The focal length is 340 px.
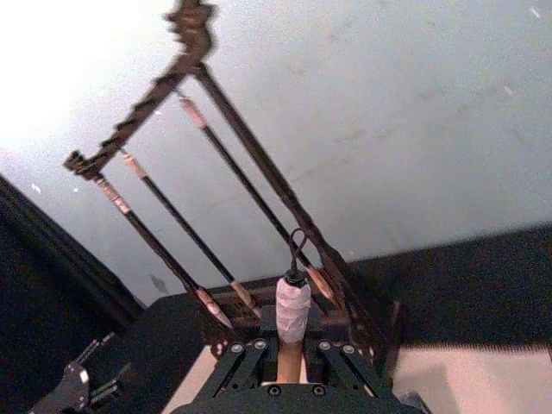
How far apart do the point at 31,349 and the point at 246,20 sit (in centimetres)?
99.3

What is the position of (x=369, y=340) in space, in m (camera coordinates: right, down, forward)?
(0.090, 0.125, 0.318)

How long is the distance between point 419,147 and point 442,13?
133mm

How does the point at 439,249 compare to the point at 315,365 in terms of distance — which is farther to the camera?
the point at 439,249

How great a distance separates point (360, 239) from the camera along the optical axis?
19.65 inches

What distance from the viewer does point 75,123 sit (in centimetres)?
64.4

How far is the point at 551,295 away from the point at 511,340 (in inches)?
2.18

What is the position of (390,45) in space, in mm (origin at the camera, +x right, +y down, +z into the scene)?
(113, -157, 327)

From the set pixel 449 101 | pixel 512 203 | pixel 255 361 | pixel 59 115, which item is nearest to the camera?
pixel 255 361

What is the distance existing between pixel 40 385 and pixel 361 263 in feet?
3.02

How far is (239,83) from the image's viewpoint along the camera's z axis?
42.9cm

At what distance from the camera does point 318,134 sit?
424 mm

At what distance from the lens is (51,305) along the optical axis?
94.5cm

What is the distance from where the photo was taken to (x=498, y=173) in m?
0.35

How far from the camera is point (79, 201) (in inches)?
32.99

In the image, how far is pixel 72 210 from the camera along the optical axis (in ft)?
2.93

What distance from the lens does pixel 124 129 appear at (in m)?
0.33

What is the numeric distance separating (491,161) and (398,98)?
0.12 meters

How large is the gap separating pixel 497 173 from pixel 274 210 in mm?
303

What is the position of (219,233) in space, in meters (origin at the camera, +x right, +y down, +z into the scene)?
(-0.105, 0.050, 0.654)

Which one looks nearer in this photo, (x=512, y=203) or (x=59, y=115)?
(x=512, y=203)

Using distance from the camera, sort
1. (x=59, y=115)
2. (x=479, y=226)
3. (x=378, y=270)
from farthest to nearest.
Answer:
(x=59, y=115), (x=378, y=270), (x=479, y=226)

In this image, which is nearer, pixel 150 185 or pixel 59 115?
pixel 150 185
